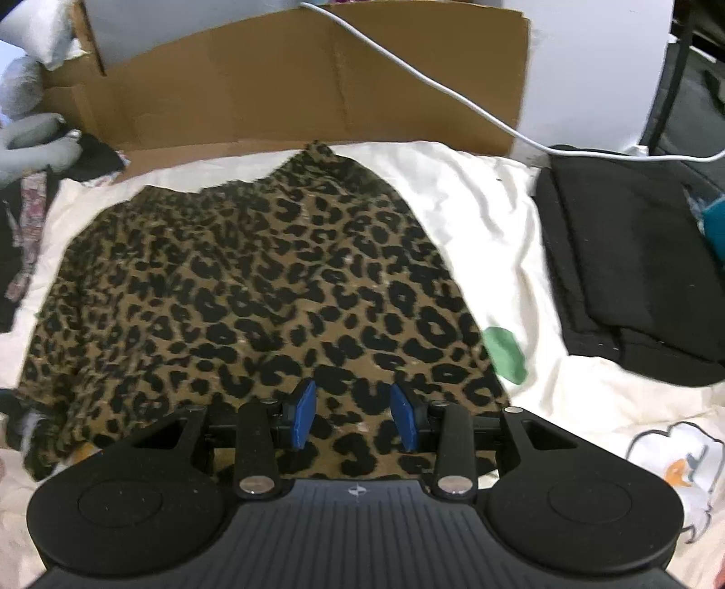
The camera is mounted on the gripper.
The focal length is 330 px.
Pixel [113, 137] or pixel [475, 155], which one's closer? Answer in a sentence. It looks like pixel [475, 155] is nearer.
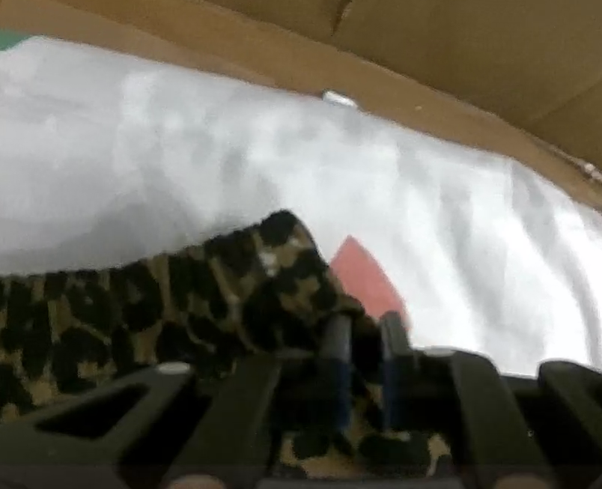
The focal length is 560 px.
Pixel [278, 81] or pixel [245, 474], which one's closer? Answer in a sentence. It looks like pixel [245, 474] is nearer.
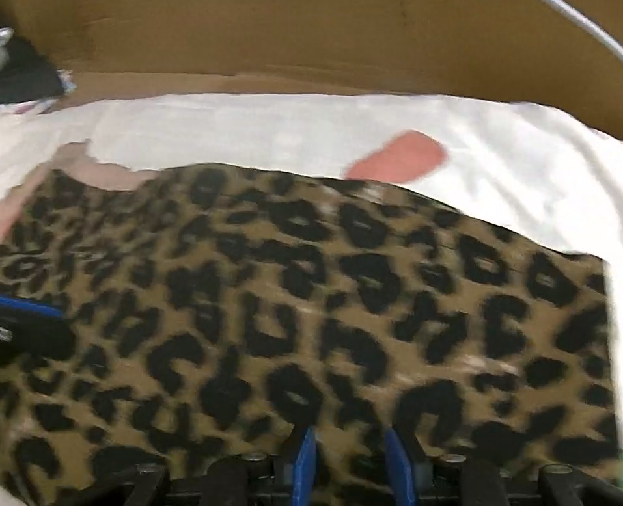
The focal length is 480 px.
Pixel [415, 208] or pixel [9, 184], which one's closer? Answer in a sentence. It looks like pixel [415, 208] is nearer.
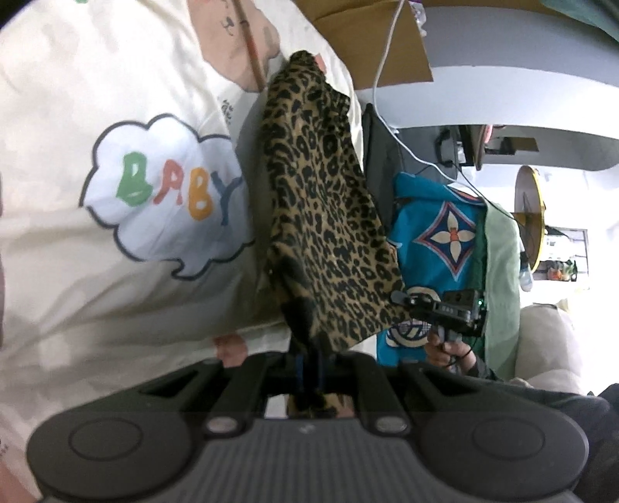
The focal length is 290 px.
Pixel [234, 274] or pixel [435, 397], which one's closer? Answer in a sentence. It looks like pixel [435, 397] is nearer.
